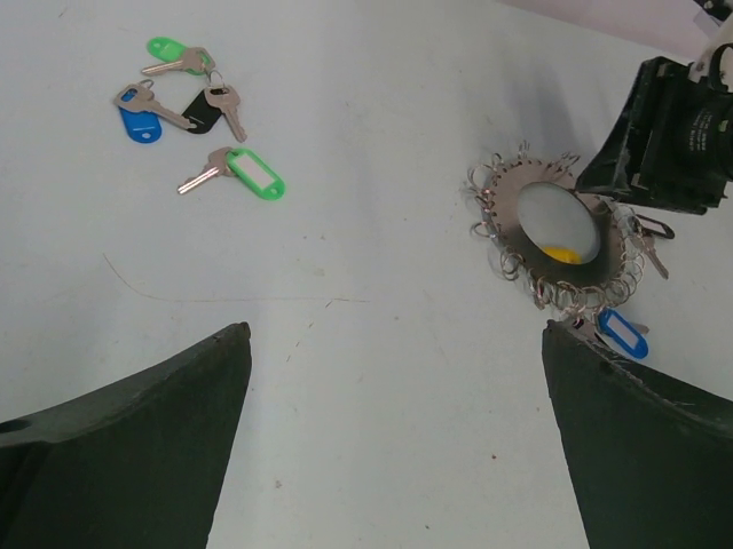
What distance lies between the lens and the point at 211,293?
12.38 inches

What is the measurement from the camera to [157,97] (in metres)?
0.369

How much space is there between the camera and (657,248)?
44.3 centimetres

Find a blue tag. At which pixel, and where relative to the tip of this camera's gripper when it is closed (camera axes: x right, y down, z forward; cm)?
[139, 124], offset (-16.6, -12.4, 20.3)

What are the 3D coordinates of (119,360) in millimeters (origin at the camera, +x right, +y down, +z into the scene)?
(-137, 48, 283)

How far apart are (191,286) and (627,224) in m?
0.378

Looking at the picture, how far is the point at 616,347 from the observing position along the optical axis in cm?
37.5

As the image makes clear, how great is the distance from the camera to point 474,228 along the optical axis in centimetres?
39.4

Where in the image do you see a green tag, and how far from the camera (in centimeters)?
(167, 49), 39.2 centimeters

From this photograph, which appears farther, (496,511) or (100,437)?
(496,511)

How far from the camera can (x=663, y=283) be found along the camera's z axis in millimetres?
424

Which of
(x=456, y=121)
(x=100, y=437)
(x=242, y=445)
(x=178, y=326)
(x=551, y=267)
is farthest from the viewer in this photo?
(x=456, y=121)

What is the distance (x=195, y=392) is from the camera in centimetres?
11.2

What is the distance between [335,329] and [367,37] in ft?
0.974

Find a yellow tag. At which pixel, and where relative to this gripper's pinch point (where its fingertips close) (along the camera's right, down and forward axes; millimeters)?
(560, 252), offset (155, -38, 256)

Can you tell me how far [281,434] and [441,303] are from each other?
14.2 centimetres

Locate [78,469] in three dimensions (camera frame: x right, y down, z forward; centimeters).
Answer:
(-4.1, 2.8, 7.3)

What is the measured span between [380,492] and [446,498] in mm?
41

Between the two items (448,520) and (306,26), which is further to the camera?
(306,26)

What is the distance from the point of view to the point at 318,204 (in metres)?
0.365
